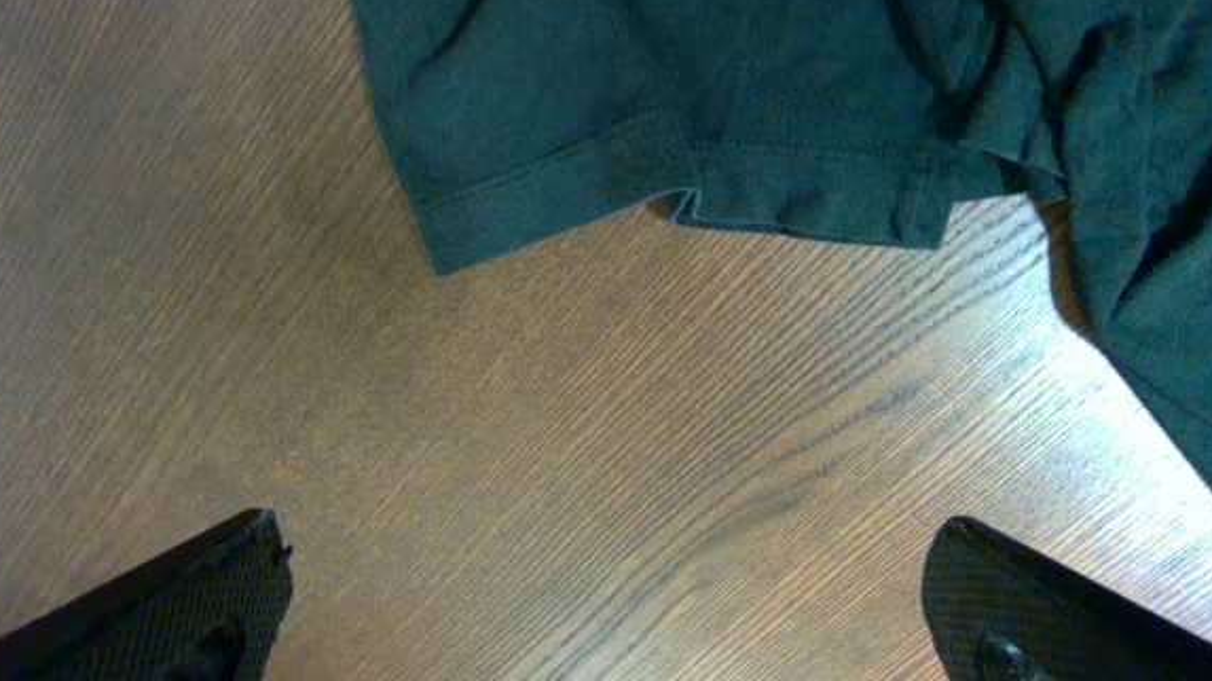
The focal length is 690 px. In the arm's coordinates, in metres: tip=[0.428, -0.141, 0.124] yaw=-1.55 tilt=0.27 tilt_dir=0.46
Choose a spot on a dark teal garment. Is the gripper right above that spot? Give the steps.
Dark teal garment: pixel (806, 77)
Spot straight below the gripper: (653, 331)
Error right in the image ≈ 0.043 m
Error up in the image ≈ 0.077 m
Image right, in the arm's axes = (cos(yaw), sin(yaw)) = (cos(-1.55), sin(-1.55)) = (0.021, -1.000)
Image up, in the arm's axes = (-sin(yaw), cos(yaw)) = (1.000, 0.021)
Move = error right × image right + error up × image up = 0.043 × (0.021, -1.000) + 0.077 × (1.000, 0.021) = (0.078, -0.041) m
Goal = tip + move = (0.428, -0.141) + (0.078, -0.041) = (0.506, -0.182) m
Distance to move = √(0.078² + (-0.041)²) = 0.088 m
Lined up (within 0.02 m)? 0.088 ≥ 0.02, so no
